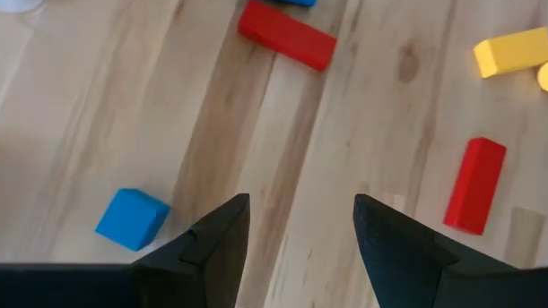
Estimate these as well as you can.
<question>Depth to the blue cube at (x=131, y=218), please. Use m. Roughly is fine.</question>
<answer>0.18 m</answer>
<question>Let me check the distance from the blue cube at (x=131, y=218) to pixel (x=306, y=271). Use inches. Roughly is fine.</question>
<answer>5 in</answer>
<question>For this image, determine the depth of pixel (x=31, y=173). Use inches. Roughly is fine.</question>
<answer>8 in</answer>
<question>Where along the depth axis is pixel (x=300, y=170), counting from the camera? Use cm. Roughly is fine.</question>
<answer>23 cm</answer>
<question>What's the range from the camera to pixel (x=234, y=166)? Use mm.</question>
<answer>224 mm</answer>
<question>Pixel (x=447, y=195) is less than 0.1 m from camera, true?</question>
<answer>no</answer>
